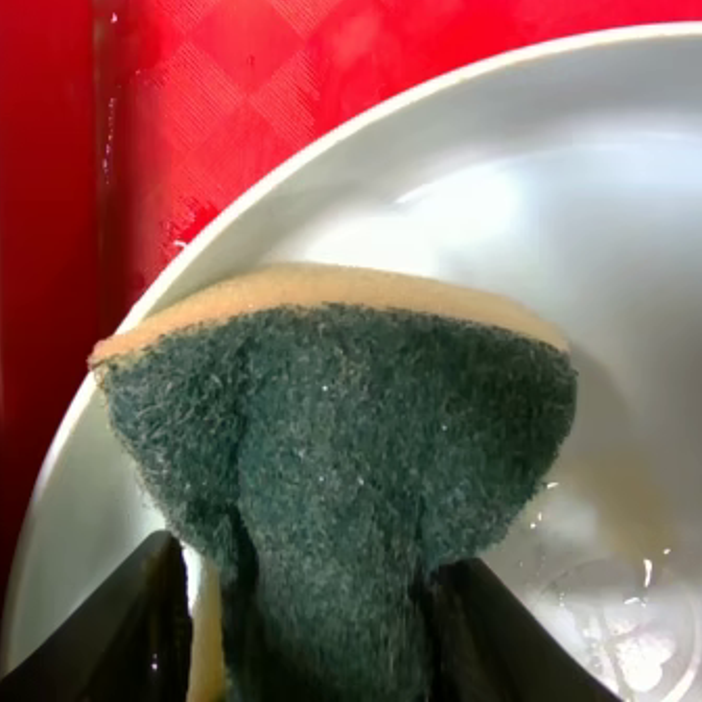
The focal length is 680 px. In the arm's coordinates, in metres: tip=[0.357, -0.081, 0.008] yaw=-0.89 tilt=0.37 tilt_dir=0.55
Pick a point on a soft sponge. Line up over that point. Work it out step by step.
Soft sponge: at (337, 431)
Going straight down, the gripper lands at: (299, 567)
Offset right in the image ≈ 0.003 m
Offset up in the image ≈ 0.022 m
Image right, in the arm's axes = (cos(yaw), sin(yaw)) = (cos(-0.89), sin(-0.89)) = (0.629, -0.777)
Image up, in the arm's axes = (-sin(yaw), cos(yaw)) = (0.777, 0.629)
Move = offset right · image right + offset up · image up = 0.003 · (0.629, -0.777) + 0.022 · (0.777, 0.629) = (0.019, 0.012) m
Target = tip + move = (0.357, -0.081) + (0.019, 0.012) = (0.376, -0.069) m
Length of the move = √(0.019² + 0.012²) = 0.022 m
Already lined up (within 0.02 m)? 0.022 ≥ 0.02, so no
